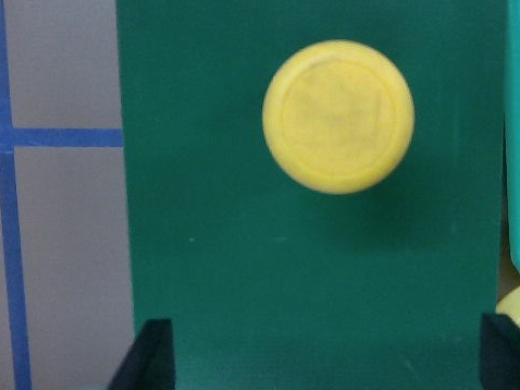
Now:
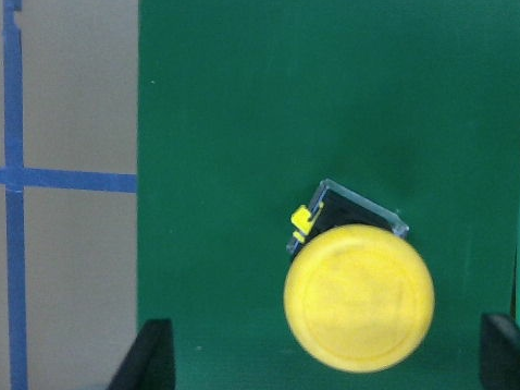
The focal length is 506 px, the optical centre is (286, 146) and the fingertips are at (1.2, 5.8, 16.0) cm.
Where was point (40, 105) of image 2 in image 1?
[26, 63]
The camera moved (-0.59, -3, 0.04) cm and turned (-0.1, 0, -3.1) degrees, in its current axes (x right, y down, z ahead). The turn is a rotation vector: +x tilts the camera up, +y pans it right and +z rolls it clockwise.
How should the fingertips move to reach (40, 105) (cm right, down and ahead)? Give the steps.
Same point in image 1: (26, 63)
Lens distortion: small
With the camera's turn undone = (26, 63) rotated by (0.1, 0, 3.1) degrees = (31, 48)
Shift in y = 48 − 105 = -57 px
Pixels from centre = 48 − 146 = -98 px
Depth = (focal length × move down − pixels from centre × move ahead) ÷ shift = (506 × (-3) − (-98) × 0.04) ÷ (-57) = (-1518 − (-3.92)) ÷ (-57) = -1514.08 ÷ (-57) = 26.6 cm
Right of the camera = (x − centre x) × depth ÷ focal length = (40 − 286) × 26.6 ÷ 506 = -12.9 cm
Down from the camera = (y − centre y) × depth ÷ focal length = (105 − 146) × 26.6 ÷ 506 = -2.2 cm
From the fingertips = (right, down, depth) − fingertips = (-12.9, -2.2, 26.6) − (1.2, 5.8, 16.0) = (-14.1, -8.0, 10.6) cm
If I closed now, would that point be between the fingertips? no
